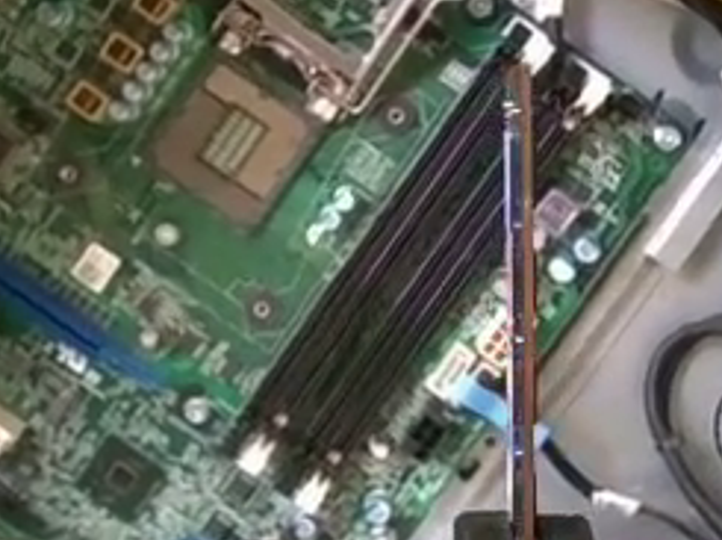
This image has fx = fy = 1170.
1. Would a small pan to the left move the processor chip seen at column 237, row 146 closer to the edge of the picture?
No
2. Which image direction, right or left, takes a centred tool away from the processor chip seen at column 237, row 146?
Right
